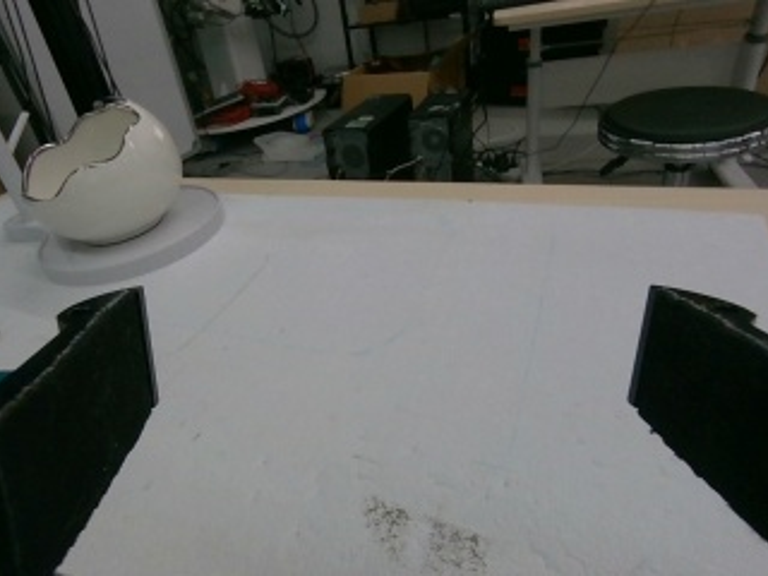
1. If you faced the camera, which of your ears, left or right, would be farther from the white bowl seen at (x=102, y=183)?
left
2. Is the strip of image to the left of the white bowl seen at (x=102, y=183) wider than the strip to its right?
no
